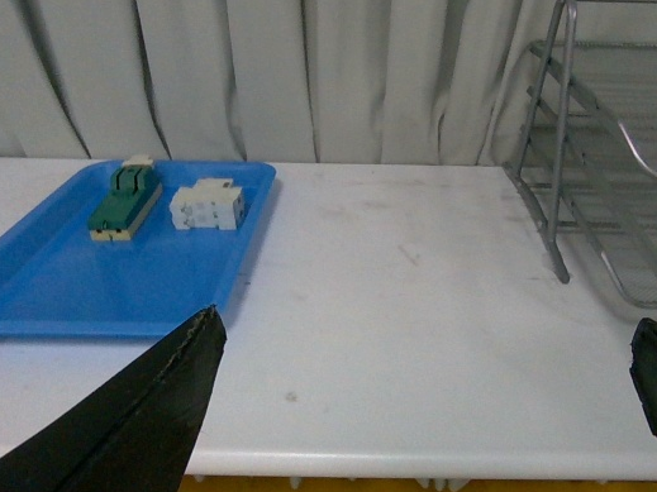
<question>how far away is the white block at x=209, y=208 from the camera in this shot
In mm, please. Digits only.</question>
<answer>581</answer>
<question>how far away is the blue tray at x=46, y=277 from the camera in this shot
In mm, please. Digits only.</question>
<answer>517</answer>
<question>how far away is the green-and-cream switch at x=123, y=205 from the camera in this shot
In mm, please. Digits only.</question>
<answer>591</answer>
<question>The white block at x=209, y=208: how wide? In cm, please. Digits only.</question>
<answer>8.6</answer>
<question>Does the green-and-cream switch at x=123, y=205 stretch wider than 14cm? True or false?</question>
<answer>False</answer>
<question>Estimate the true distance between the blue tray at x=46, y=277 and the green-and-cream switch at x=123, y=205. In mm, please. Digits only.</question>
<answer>114</answer>
